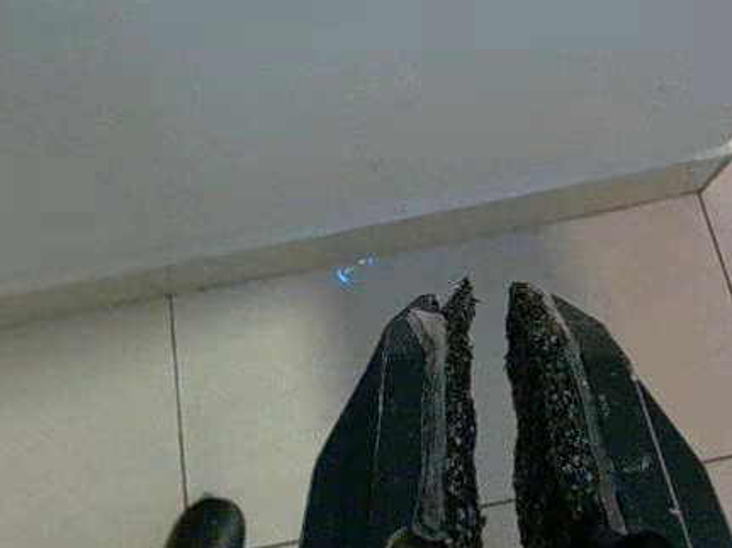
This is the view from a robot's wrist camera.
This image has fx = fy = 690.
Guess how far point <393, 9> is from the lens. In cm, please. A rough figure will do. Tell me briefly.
I'd estimate 36 centimetres.
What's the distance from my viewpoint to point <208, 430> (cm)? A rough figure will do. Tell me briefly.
72 centimetres, roughly.
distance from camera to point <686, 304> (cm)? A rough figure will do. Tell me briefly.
71 centimetres from the camera.
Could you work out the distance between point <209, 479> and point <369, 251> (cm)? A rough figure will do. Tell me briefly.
Close to 27 centimetres.
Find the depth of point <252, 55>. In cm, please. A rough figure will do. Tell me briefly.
Approximately 39 centimetres.
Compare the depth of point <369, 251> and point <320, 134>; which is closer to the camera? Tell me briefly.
Point <320, 134> is nearer the lens.
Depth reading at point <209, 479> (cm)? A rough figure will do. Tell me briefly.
Maybe 70 centimetres.
